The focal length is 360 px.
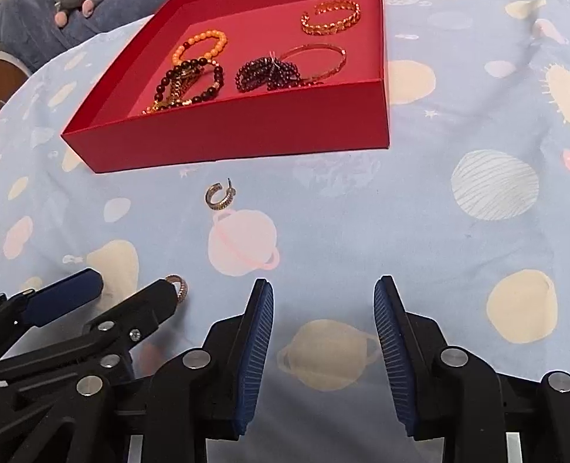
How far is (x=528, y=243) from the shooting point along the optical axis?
0.472 ft

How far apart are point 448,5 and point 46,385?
397 millimetres

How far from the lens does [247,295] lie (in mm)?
179

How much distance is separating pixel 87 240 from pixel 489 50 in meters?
0.337

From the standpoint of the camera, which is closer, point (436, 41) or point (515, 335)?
point (515, 335)

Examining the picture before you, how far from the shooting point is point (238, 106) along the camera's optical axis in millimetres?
190

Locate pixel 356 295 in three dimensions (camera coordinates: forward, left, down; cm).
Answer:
(16.2, -3.2, 2.9)

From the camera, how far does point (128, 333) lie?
0.135 metres

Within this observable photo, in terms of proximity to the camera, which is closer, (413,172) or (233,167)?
(413,172)

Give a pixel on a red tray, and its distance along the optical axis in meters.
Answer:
[233,143], 0.219 meters

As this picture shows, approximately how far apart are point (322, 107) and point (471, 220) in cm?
9.6

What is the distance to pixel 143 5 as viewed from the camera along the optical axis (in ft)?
2.709

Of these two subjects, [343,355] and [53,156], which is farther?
[53,156]

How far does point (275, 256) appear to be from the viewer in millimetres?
186

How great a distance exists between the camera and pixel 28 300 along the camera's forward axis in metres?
0.161

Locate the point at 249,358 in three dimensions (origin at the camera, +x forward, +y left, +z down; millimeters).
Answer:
(88, 9, 32)

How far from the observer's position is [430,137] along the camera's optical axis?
0.643 ft

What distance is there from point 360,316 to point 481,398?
0.311 ft
